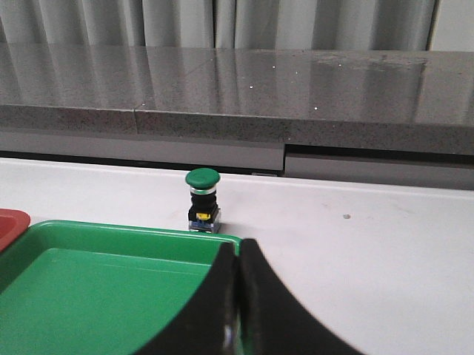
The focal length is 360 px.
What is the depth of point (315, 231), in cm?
43.5
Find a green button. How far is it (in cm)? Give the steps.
Pixel: (203, 177)
Opposite edges: (186, 178), (219, 178)
Size in the image = 219 − 186 = 33 px
True size ≈ 3.6 cm
Depth = focal length × true size ÷ size in the image = 360 × 3.6 ÷ 33 = 39.3 cm
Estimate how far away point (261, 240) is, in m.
0.421
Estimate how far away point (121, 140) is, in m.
0.581
